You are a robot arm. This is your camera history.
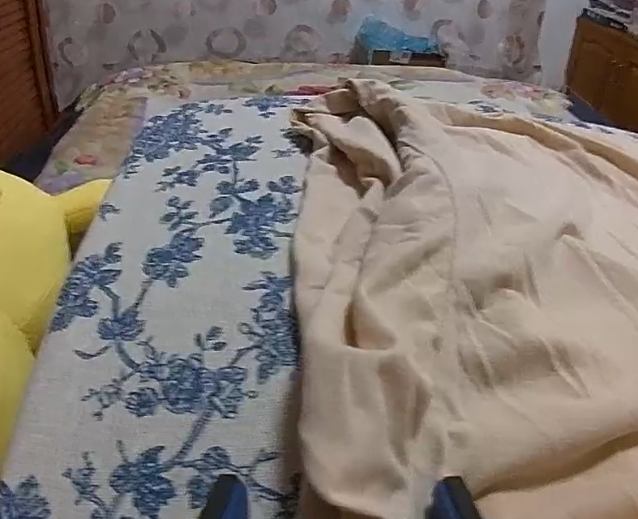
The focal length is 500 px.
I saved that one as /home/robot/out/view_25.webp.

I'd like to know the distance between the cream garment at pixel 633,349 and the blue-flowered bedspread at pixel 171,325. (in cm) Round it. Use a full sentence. The 3D distance between the cream garment at pixel 633,349 and the blue-flowered bedspread at pixel 171,325 comes to 16 cm.
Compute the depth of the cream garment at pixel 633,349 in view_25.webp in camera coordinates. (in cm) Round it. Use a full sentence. Measured from the camera, the cream garment at pixel 633,349 in view_25.webp is 15 cm away.
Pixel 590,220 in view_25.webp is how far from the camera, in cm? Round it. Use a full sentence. The camera is separated from pixel 590,220 in view_25.webp by 22 cm.
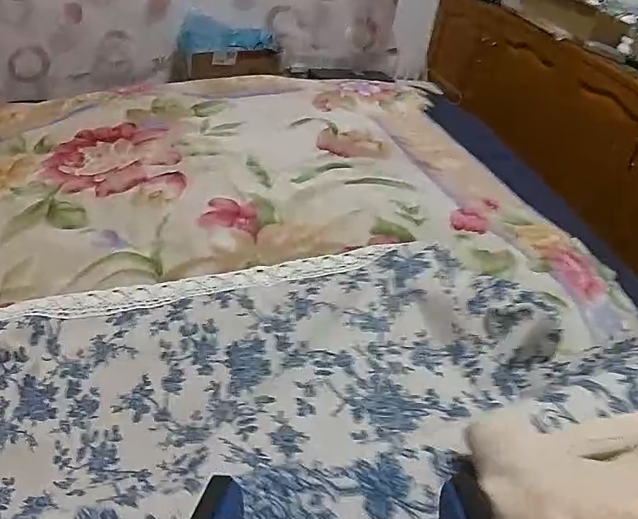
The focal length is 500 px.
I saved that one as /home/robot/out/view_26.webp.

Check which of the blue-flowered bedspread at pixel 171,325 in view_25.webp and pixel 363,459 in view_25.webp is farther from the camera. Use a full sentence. Given the blue-flowered bedspread at pixel 171,325 in view_25.webp and pixel 363,459 in view_25.webp, the farther one from the lens is the blue-flowered bedspread at pixel 171,325 in view_25.webp.
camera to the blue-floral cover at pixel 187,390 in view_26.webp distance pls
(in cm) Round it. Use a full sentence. The blue-floral cover at pixel 187,390 in view_26.webp is at a depth of 46 cm.
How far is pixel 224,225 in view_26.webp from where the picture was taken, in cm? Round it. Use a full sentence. In camera coordinates, pixel 224,225 in view_26.webp has a depth of 69 cm.
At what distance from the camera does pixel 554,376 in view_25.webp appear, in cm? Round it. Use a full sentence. Seen from the camera, pixel 554,376 in view_25.webp lies at a depth of 14 cm.
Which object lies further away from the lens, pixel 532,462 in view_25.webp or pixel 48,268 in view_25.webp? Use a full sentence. In terms of distance to the camera, between pixel 532,462 in view_25.webp and pixel 48,268 in view_25.webp the larger belongs to pixel 48,268 in view_25.webp.
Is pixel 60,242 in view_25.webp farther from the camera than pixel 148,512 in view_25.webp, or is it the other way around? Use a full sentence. Looking at pixel 60,242 in view_25.webp and pixel 148,512 in view_25.webp, the one further back is pixel 60,242 in view_25.webp.
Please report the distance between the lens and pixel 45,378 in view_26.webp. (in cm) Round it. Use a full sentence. From where the picture was taken, pixel 45,378 in view_26.webp is about 44 cm away.
